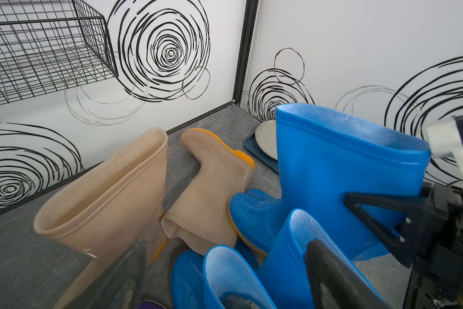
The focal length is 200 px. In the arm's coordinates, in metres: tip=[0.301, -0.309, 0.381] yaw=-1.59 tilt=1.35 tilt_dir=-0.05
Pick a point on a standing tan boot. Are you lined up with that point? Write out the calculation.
Standing tan boot: at (104, 198)
Spot straight below the gripper: (213, 304)
Error right in the picture ~ -0.129 m
Error up in the picture ~ 0.090 m
Picture right, in the arm's axes = (cos(yaw), sin(yaw)) = (cos(-1.59), sin(-1.59)) = (-0.019, -1.000)
Picture up, in the arm's axes = (-sin(yaw), cos(yaw)) = (1.000, -0.019)
Move = error right * picture right + error up * picture up = -0.129 * (-0.019, -1.000) + 0.090 * (1.000, -0.019) = (0.092, 0.127) m
Goal = tip + move = (0.301, -0.309) + (0.092, 0.127) = (0.393, -0.182) m
Length of the move = sqrt(0.092**2 + 0.127**2) = 0.157 m
Lined up (within 0.02 m)? 0.157 >= 0.02, so no
